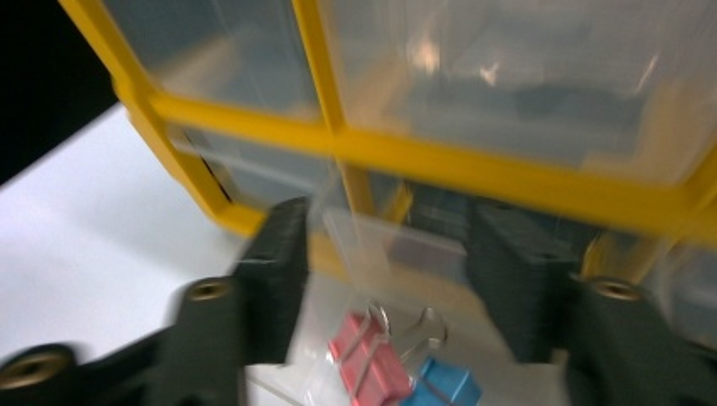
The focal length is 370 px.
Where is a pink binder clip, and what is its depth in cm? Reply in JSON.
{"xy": [374, 376], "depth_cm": 15.7}
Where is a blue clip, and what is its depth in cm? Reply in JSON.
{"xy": [447, 386], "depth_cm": 15.4}
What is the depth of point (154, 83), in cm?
19.7
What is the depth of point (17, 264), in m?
0.309
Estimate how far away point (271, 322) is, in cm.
7.4
